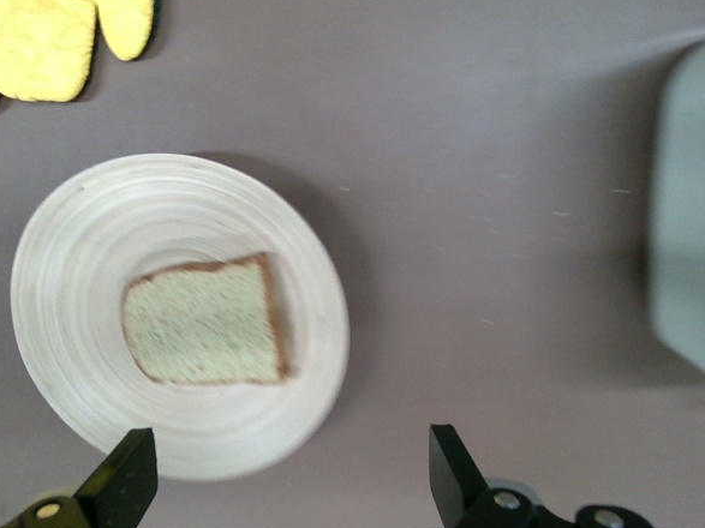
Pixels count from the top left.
Prompt: The bread @ x=202, y=324 on the left side of the tool?
(A) Yes
(B) No
Response: (A) Yes

Prompt: alignment move for the plate @ x=132, y=216?
(A) right 15.0 centimeters, down 7.4 centimeters
(B) right 15.0 centimeters, up 7.4 centimeters
(C) left 15.0 centimeters, down 7.4 centimeters
(D) left 15.0 centimeters, up 7.4 centimeters
Response: (D) left 15.0 centimeters, up 7.4 centimeters

Prompt: Distance from the jaw tips to the bread @ x=202, y=324 along the approach axis?
(A) 13.6 centimeters
(B) 24.1 centimeters
(C) 42.8 centimeters
(D) 7.7 centimeters
Response: (B) 24.1 centimeters

Prompt: i need the depth for the plate @ x=132, y=216
(A) 21.2 centimeters
(B) 139.5 centimeters
(C) 39.7 centimeters
(D) 74.4 centimeters
Response: (C) 39.7 centimeters

